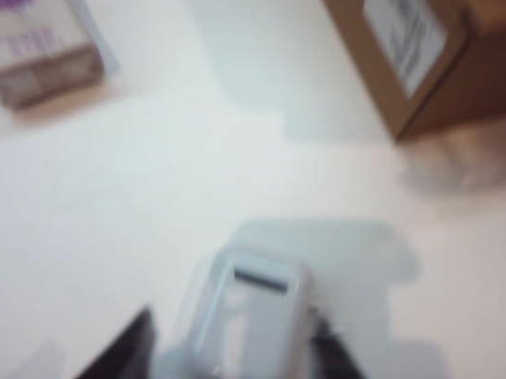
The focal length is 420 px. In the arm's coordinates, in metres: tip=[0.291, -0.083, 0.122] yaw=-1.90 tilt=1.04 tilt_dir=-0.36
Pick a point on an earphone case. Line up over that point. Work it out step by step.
Earphone case: at (252, 319)
Where the gripper would land: (236, 358)
Gap right in the image ≈ 0.005 m
Gap up in the image ≈ 0.013 m
Image right, in the arm's axes = (cos(yaw), sin(yaw)) = (cos(-1.90), sin(-1.90)) = (-0.323, -0.946)
Image up, in the arm's axes = (-sin(yaw), cos(yaw)) = (0.946, -0.323)
Move = gap right × image right + gap up × image up = 0.005 × (-0.323, -0.946) + 0.013 × (0.946, -0.323) = (0.011, -0.009) m
Target = tip + move = (0.291, -0.083) + (0.011, -0.009) = (0.302, -0.092) m
Distance to move = √(0.011² + (-0.009)²) = 0.014 m
Lined up to begin with (within 0.02 m)? 0.014 < 0.02, so yes
